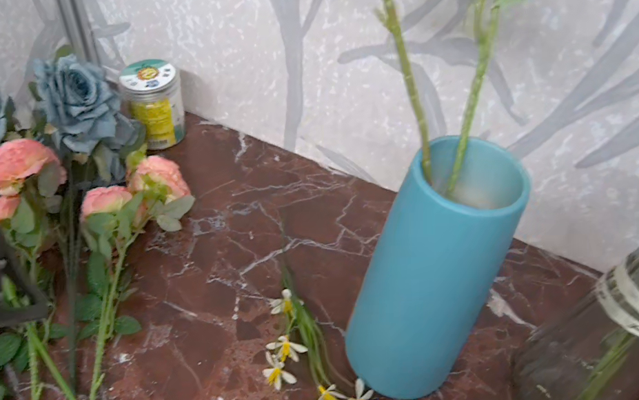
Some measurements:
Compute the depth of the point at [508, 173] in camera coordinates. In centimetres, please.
33 centimetres.
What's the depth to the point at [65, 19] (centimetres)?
74 centimetres.
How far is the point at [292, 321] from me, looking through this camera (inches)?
18 inches.
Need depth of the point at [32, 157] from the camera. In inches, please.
18 inches.
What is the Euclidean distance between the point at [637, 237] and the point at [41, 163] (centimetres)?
65 centimetres.
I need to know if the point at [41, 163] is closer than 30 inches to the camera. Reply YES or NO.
YES.
